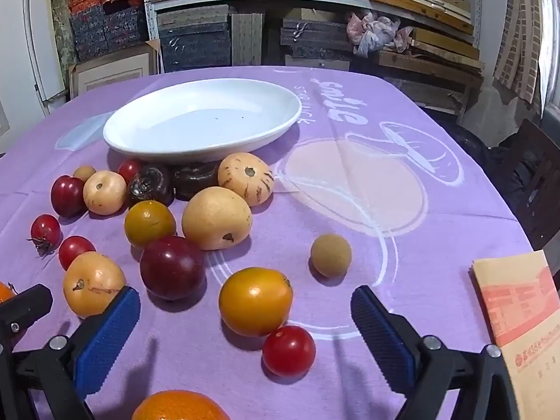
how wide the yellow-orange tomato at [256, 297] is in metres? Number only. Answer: 0.038
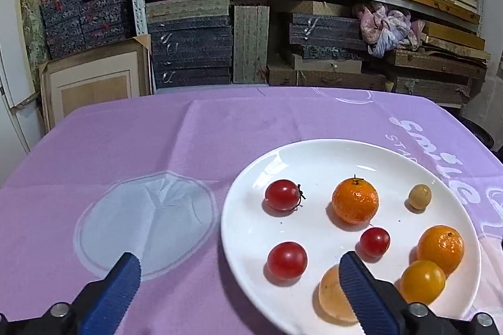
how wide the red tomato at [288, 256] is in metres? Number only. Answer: 0.031
